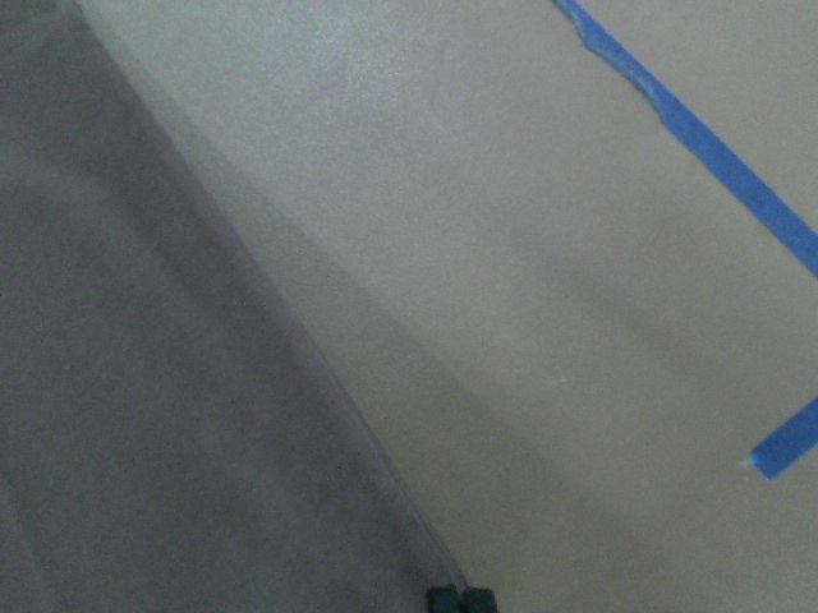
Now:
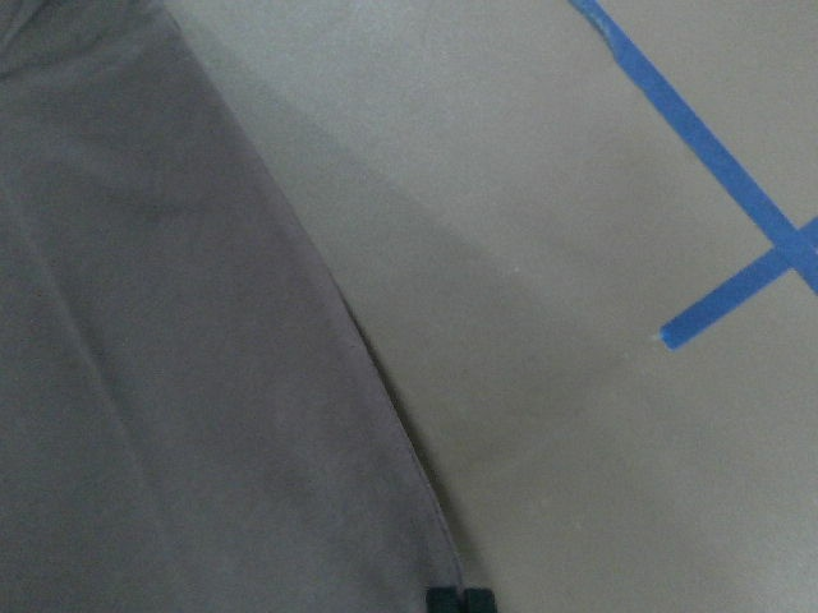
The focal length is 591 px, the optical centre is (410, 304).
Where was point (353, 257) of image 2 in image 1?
[357, 367]
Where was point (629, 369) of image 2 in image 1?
[717, 505]
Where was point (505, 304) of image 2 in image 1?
[552, 424]
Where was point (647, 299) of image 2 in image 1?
[731, 413]
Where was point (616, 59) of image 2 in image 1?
[665, 123]
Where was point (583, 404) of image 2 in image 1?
[662, 553]
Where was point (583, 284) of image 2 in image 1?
[649, 395]
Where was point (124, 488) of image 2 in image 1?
out of view
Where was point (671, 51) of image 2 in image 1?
[729, 113]
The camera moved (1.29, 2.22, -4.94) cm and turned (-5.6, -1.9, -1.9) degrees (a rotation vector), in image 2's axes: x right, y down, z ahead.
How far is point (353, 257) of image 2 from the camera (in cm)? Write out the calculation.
In image 1: (357, 367)
Lens distortion: small
Without the rotation = (357, 367) rotated by (5.6, 1.9, 1.9) degrees = (376, 307)
Shift in y = 307 - 257 = 50 px
Pixels from centre = 307 - 304 = 3 px
Depth = (focal length * move down - pixels from centre * move ahead) / shift = (591 * 2.22 - 3 * (-4.94)) / 50 = (1312.02 - (-14.82)) / 50 = 1326.84 / 50 = 26.5 cm
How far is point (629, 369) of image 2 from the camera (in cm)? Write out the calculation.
In image 1: (717, 505)
Lens distortion: small
Without the rotation = (717, 505) rotated by (5.6, 1.9, 1.9) degrees = (727, 455)
Shift in x = 727 - 629 = 98 px
Pixels from centre = 727 - 410 = 317 px
Depth = (focal length * move right - pixels from centre * move ahead) / shift = (591 * 1.29 - 317 * (-4.94)) / 98 = (762.39 - (-1565.98)) / 98 = 2328.37 / 98 = 23.8 cm
